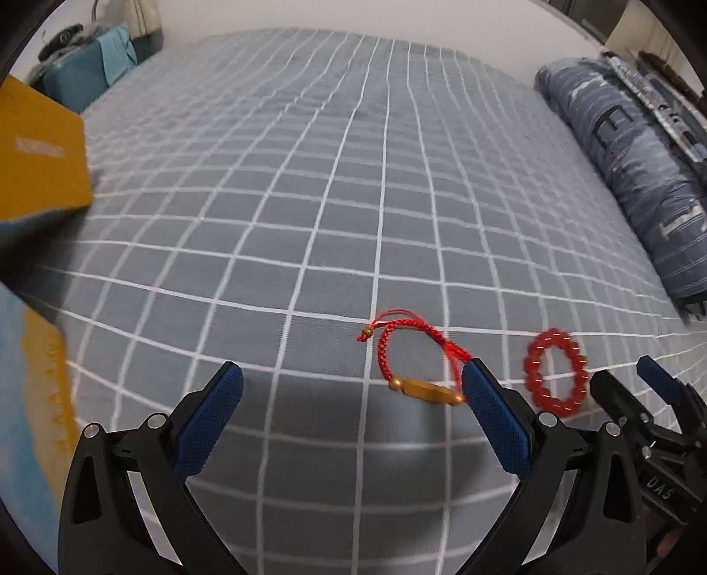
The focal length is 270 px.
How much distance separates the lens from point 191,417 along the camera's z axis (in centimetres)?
6.7

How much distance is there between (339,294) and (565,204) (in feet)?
1.322

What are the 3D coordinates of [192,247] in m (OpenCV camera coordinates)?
(-0.121, -0.033, 0.180)

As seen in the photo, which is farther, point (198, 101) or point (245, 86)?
point (245, 86)

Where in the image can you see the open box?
(39, 163)

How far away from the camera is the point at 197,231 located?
188mm

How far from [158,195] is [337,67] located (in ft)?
1.719

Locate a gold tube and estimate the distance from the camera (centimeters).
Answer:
(427, 391), 14.3 centimeters

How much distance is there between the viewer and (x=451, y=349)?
0.532 feet

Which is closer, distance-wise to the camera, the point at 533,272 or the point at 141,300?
the point at 141,300

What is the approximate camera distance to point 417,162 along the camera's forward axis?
0.287 metres

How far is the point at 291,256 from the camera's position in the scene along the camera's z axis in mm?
188

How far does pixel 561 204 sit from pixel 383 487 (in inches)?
17.28

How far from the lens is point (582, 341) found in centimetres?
18.0

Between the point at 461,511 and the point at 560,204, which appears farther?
the point at 560,204

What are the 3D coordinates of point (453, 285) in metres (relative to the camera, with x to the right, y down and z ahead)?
(0.076, -0.004, 0.194)

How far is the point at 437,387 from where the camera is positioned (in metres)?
0.145

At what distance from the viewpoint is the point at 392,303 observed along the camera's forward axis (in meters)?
0.178

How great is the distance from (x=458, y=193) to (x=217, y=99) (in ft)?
1.414
